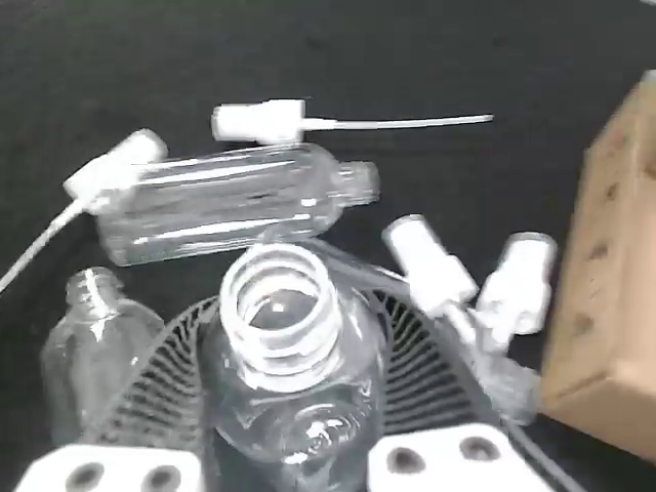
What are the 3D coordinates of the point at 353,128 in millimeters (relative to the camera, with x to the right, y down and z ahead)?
(18, -61, 255)

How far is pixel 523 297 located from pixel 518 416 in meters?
0.047

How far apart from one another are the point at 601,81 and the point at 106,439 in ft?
1.055

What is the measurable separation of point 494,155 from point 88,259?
8.19 inches

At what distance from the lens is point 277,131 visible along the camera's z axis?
24.2 cm

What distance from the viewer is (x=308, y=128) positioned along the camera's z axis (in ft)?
0.828

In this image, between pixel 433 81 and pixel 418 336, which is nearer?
pixel 418 336

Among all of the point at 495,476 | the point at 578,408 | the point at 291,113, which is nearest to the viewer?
the point at 495,476

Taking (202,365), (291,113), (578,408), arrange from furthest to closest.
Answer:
(291,113), (578,408), (202,365)

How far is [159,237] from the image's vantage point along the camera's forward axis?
0.642 ft

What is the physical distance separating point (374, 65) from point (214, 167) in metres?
0.138

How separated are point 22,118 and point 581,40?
0.345 metres

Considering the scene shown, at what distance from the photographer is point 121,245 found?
195 millimetres

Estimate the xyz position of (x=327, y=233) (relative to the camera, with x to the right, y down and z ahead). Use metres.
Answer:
(0.003, -0.003, 0.222)

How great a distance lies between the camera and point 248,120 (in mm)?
240

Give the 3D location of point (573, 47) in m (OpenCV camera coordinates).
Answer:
(0.164, -0.125, 0.303)

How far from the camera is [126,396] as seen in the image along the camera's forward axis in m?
0.093

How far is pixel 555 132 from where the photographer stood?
26.0 centimetres

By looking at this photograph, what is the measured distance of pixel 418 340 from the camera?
107mm

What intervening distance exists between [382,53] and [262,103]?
3.32 inches

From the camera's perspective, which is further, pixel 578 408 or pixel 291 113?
pixel 291 113

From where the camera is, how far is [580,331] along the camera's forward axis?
16.8 cm

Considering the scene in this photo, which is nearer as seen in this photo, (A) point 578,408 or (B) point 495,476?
(B) point 495,476
